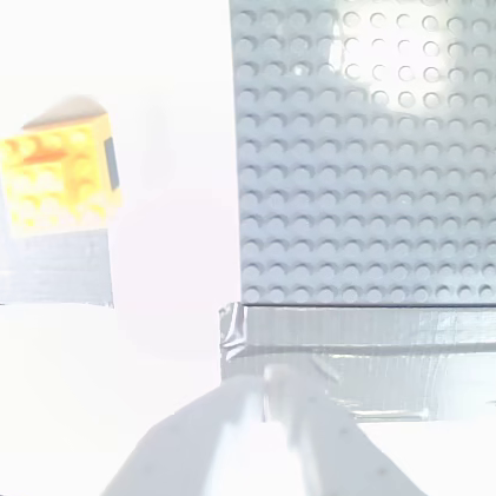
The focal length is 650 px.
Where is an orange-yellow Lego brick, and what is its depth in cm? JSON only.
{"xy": [54, 167], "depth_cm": 17.7}
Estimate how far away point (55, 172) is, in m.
0.18
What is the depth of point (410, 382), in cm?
21.7
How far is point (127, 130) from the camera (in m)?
0.20
